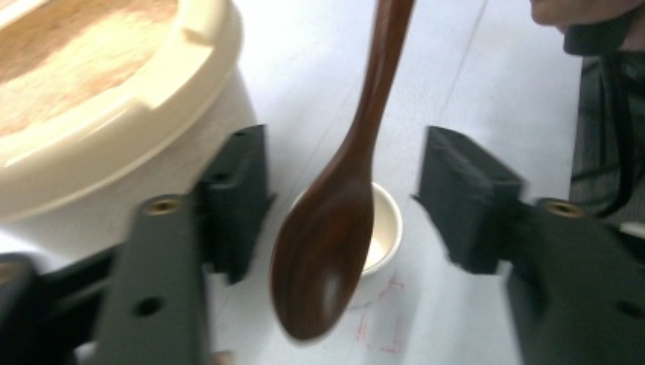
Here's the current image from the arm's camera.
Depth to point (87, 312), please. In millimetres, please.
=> 70 millimetres
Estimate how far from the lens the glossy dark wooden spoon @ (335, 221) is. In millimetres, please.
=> 104 millimetres
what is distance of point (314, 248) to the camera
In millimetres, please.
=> 103 millimetres
